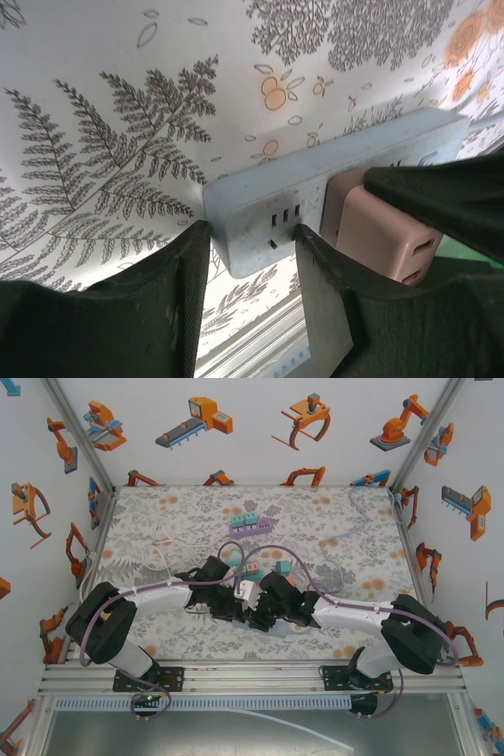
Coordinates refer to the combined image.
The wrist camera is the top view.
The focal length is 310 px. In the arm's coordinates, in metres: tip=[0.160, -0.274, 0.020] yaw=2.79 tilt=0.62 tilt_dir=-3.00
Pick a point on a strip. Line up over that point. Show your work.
Strip: at (252, 213)
Where the gripper would land: (252, 228)
Gap right in the picture ~ -0.006 m
Gap up in the picture ~ 0.019 m
Picture right, in the arm's axes = (cos(yaw), sin(yaw)) = (cos(2.79), sin(2.79)) = (-0.939, 0.344)
Picture up, in the arm's axes = (-sin(yaw), cos(yaw)) = (-0.344, -0.939)
Move = gap right * picture right + gap up * picture up = -0.006 * (-0.939, 0.344) + 0.019 * (-0.344, -0.939) = (-0.001, -0.020) m
New position = tip + move = (0.160, -0.274) + (-0.001, -0.020) = (0.159, -0.294) m
Distance to move = sqrt((-0.001)**2 + (-0.020)**2) = 0.02002 m
Lined up to begin with (within 0.02 m)? 0.02002 >= 0.02, so no
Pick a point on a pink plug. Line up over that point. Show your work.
Pink plug: at (386, 236)
Where the gripper would land: (252, 228)
Gap right in the picture ~ 0.031 m
Gap up in the picture ~ 0.018 m, ignoring height (the point only appears below the landing spot because of the viewpoint)
Picture right, in the arm's axes = (cos(yaw), sin(yaw)) = (cos(2.79), sin(2.79)) = (-0.939, 0.344)
Picture up, in the arm's axes = (-sin(yaw), cos(yaw)) = (-0.344, -0.939)
Move = gap right * picture right + gap up * picture up = 0.031 * (-0.939, 0.344) + 0.018 * (-0.344, -0.939) = (-0.035, -0.006) m
New position = tip + move = (0.160, -0.274) + (-0.035, -0.006) = (0.125, -0.280) m
Distance to move = sqrt((-0.035)**2 + (-0.006)**2) = 0.036 m
Lined up to begin with (within 0.02 m)? 0.036 >= 0.02, so no
